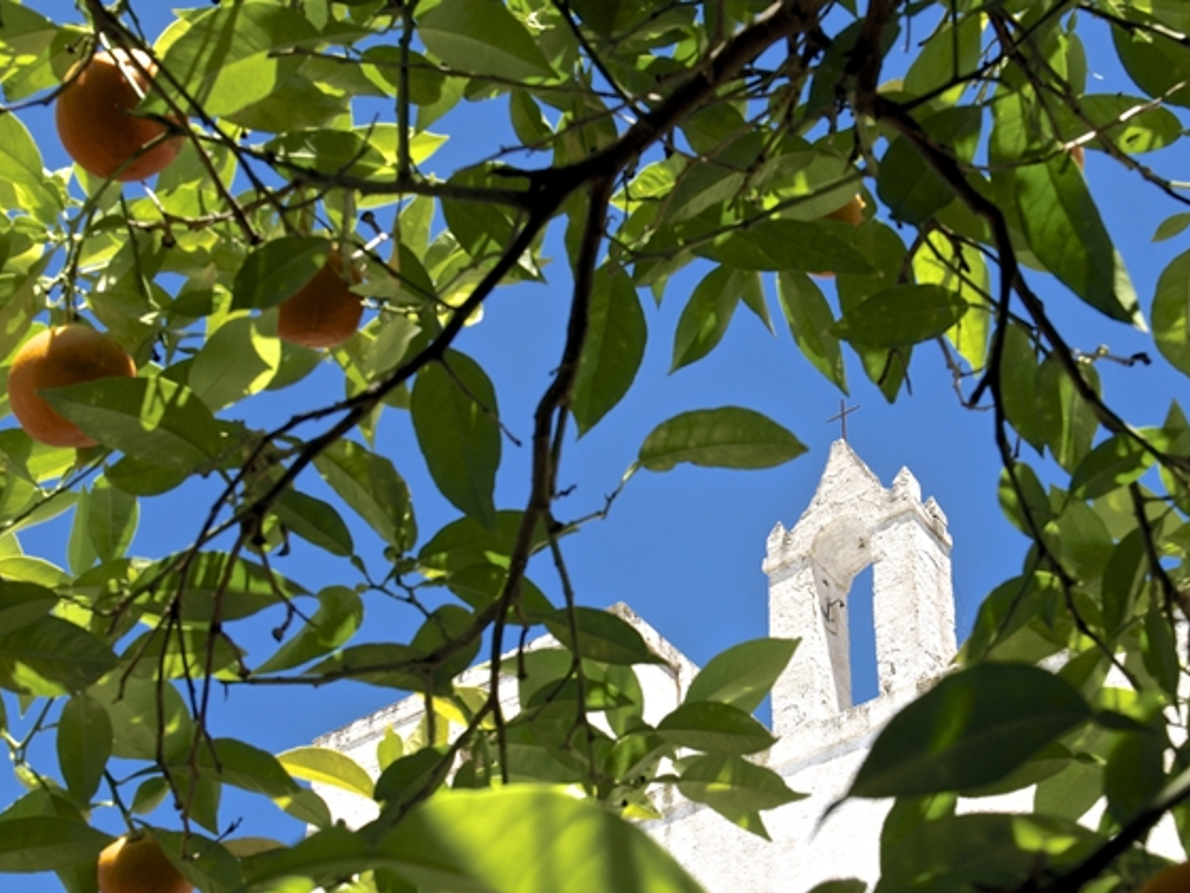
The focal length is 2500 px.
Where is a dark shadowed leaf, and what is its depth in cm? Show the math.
Pixel: (970, 730)
Edges: (849, 788), (1072, 688)
Size in the image = √((1072 − 849)² + (788 − 688)²) = 244 px
Physical size ≈ 7.3 cm
Depth = focal length × physical size / size in the image = 2500 × 7.3 / 244 = 74.8 cm
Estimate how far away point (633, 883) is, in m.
0.648
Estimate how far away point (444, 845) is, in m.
0.653
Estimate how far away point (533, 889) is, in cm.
64.9
